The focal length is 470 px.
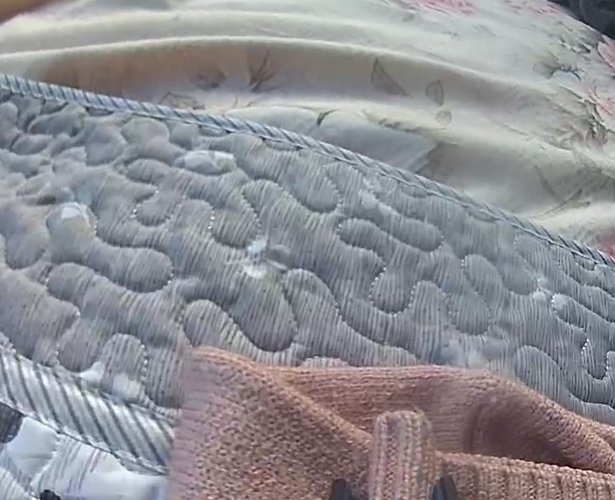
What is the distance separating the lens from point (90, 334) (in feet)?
0.473

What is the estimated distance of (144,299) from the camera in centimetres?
15.6

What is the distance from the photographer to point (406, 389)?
5.66 inches

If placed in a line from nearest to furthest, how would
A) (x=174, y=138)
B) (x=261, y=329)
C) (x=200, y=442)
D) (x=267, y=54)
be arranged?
(x=200, y=442) < (x=261, y=329) < (x=174, y=138) < (x=267, y=54)

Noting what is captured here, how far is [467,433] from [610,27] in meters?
0.706

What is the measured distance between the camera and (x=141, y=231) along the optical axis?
0.578 feet

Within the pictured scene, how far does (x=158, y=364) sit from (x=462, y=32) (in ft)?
1.335

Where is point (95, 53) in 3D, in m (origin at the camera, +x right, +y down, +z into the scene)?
(-0.133, -0.129, 0.254)

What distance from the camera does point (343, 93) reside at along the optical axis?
0.278 m

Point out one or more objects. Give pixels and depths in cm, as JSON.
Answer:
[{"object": "blue-grey quilt", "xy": [235, 233], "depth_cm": 18.3}, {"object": "floral bedsheet", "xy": [427, 80], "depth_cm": 30.3}]

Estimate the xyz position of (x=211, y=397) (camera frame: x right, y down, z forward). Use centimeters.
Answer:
(-2.5, 3.6, 11.5)

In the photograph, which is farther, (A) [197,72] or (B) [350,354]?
(A) [197,72]

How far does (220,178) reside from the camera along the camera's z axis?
0.202 metres

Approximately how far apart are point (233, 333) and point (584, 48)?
21.93 inches

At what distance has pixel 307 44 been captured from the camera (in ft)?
0.937

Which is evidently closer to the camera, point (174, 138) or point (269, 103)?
point (174, 138)

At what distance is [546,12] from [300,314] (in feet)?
1.957

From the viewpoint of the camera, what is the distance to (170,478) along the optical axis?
107mm
